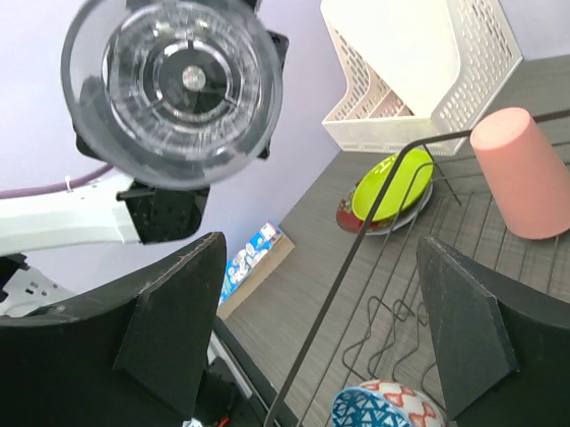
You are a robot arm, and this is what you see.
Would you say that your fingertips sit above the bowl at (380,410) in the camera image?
Yes.
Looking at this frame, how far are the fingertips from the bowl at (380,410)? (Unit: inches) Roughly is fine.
The distance separating the bowl at (380,410) from the fingertips is 9 in.
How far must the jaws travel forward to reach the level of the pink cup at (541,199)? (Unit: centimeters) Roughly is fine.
Ignoring sideways offset, the pink cup at (541,199) is ahead of the fingertips along the approach axis by 17 cm.
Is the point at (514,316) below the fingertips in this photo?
Yes.
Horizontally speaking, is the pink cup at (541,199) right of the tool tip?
yes
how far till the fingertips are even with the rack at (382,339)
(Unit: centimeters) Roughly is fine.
The along-axis distance from the fingertips to the rack at (382,339) works out to 10 cm.
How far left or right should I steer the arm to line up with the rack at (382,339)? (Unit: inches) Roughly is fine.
Taken left-right from the claw, the rack at (382,339) is located 3 in right.
